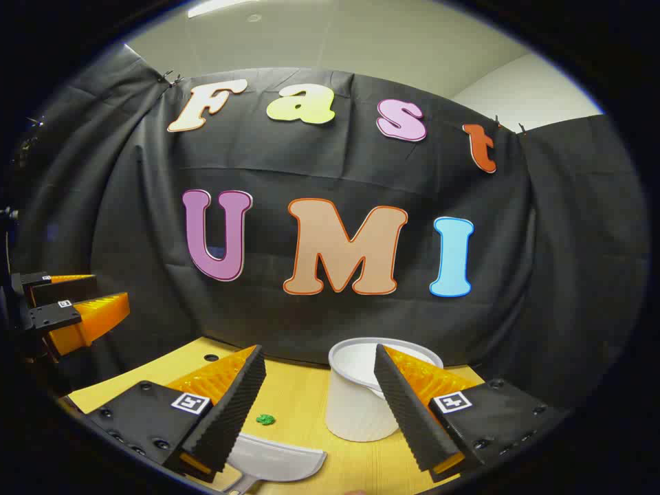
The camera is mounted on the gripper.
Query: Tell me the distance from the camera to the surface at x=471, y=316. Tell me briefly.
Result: Approximately 546 mm.
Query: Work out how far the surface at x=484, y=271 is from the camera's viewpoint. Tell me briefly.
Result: 569 mm from the camera.
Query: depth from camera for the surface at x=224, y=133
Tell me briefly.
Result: Approximately 661 mm.
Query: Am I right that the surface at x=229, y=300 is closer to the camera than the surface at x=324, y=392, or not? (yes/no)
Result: no
